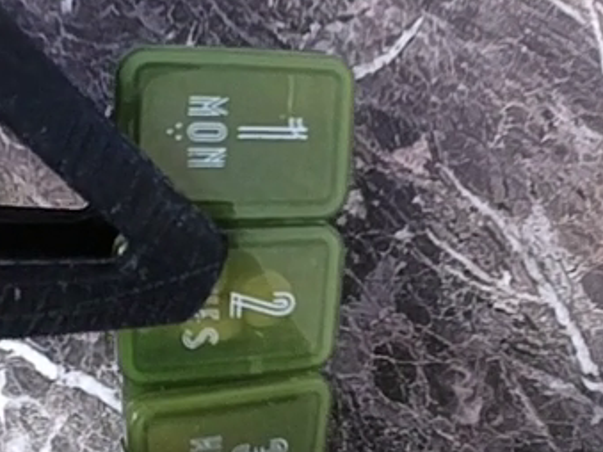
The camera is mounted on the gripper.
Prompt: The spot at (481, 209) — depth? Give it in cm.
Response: It's about 21.1 cm away.

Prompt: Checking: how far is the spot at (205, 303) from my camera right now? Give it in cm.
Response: Approximately 10.1 cm.

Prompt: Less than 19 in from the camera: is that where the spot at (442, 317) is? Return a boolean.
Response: true

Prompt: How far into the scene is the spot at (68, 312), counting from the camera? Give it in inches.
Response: The depth is 3.2 in.

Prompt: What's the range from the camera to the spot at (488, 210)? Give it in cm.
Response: 21.1 cm from the camera.

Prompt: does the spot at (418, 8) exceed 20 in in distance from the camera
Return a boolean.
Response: false

